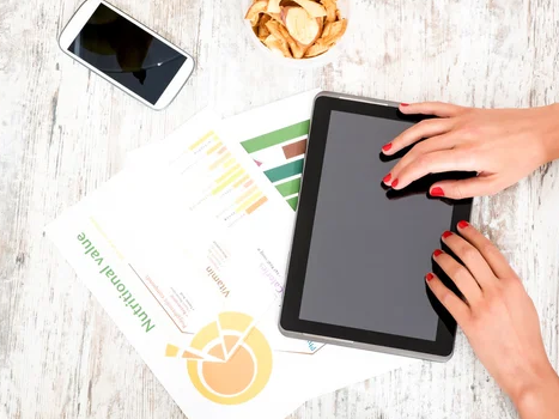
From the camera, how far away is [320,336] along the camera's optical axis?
65cm

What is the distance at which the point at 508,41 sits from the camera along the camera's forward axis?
72cm

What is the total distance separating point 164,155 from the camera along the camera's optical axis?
0.71 meters

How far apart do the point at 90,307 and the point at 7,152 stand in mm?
221

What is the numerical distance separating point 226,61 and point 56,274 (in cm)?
34

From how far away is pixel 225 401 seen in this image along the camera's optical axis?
667mm

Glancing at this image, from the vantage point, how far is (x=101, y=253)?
689 millimetres

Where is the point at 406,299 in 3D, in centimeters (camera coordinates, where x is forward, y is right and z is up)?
(66, 15, -10)

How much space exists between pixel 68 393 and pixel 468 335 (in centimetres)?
48

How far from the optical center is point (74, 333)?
0.68m

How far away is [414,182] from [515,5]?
0.87 feet

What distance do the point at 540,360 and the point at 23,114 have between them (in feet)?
2.26

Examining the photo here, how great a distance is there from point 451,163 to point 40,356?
1.78 ft

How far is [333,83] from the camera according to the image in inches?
28.3

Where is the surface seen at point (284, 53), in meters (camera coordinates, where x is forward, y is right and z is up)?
(0.67, 0.01, 0.18)

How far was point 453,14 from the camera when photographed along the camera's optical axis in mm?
723

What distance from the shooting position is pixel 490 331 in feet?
2.14

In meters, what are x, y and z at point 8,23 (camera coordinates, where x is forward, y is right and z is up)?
(0.71, -0.34, 0.24)
